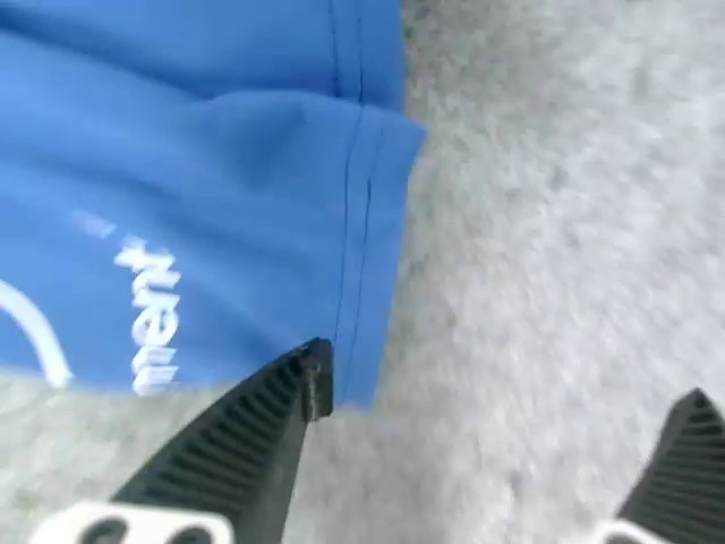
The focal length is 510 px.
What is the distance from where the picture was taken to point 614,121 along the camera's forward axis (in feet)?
0.54

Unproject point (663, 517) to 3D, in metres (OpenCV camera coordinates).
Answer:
(0.045, 0.038, 0.079)

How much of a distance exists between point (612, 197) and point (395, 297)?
0.270 ft

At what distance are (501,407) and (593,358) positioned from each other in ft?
0.13

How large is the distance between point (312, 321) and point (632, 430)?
0.14 meters

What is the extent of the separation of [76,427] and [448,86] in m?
0.20

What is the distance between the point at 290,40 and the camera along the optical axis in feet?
0.46

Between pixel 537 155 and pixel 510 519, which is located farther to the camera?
pixel 510 519

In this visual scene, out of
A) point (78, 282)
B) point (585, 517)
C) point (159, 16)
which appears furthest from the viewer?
point (585, 517)

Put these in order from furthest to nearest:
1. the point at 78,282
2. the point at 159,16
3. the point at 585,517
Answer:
the point at 585,517, the point at 78,282, the point at 159,16

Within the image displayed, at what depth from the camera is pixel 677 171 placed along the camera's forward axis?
170 mm

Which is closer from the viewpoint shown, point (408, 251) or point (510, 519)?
point (408, 251)

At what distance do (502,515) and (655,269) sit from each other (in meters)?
0.13

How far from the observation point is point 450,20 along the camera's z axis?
0.508 feet

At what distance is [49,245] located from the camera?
0.16 m

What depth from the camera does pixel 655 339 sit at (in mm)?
194

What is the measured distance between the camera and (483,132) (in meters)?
0.17

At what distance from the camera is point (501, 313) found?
7.58 inches

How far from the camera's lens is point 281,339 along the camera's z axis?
0.561 ft

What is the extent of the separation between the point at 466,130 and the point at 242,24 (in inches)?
2.94

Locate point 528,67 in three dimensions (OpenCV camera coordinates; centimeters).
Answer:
(4.8, -6.4, 15.9)

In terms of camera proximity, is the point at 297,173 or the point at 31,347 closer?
the point at 297,173

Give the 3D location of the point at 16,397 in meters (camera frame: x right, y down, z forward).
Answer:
(-0.150, 0.052, 0.215)
